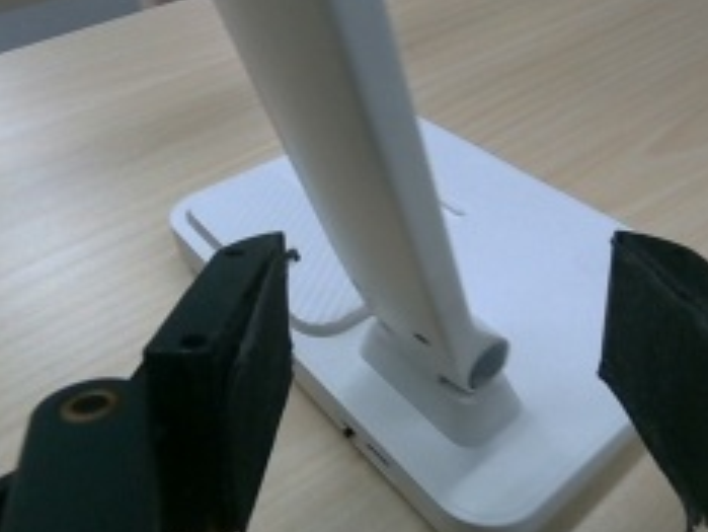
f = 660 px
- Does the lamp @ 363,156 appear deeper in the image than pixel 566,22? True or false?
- False
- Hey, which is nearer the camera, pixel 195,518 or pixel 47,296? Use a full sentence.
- When pixel 195,518 and pixel 47,296 are compared by distance to the camera, the closer is pixel 195,518.
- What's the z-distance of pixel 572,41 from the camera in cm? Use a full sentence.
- In this image, the depth of pixel 572,41 is roughly 37.1 centimetres.
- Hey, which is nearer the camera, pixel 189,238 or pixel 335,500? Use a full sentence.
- When pixel 189,238 and pixel 335,500 are compared by distance to the camera, the closer is pixel 335,500.
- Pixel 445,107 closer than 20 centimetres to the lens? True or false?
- False
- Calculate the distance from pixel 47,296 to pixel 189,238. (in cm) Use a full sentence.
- Pixel 47,296 and pixel 189,238 are 6.2 centimetres apart.
